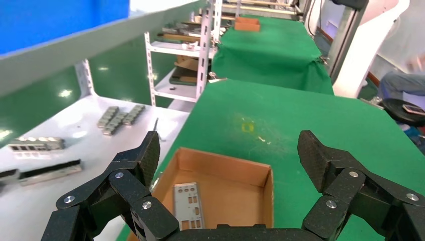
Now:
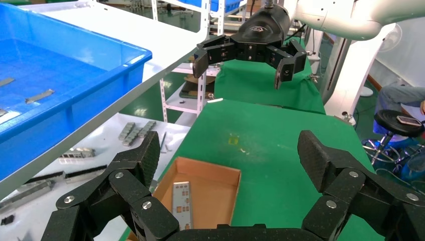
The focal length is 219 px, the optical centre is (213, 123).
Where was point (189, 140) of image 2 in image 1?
[191, 127]
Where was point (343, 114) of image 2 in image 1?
hidden
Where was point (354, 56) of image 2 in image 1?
[361, 39]
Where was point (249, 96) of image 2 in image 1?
[250, 80]
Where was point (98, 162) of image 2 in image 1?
[69, 157]
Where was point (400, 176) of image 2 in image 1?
hidden
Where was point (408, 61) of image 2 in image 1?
[405, 50]
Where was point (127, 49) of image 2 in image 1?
out of view
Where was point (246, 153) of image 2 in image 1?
[267, 143]
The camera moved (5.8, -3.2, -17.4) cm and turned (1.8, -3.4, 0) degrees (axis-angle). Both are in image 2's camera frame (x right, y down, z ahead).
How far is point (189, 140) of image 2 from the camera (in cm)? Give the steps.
Match in image 1: (191, 127)
Lens distortion: small
Without the rotation = (191, 127) rotated by (-1.8, 3.4, 0) degrees = (204, 134)
Disparity in x = 204 - 189 = 15 px
Pixels from centre = 204 - 213 = -9 px
Depth = (focal length * move right - pixels from centre * move ahead) / disparity = (219 * 5.8 - (-9) * (-17.4)) / 15 = (1270.2 - 156.6) / 15 = 1113.6 / 15 = 74.2 cm
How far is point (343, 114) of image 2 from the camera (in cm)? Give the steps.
Match in image 1: hidden, so can't triangulate
Depth ≈ 189.8 cm
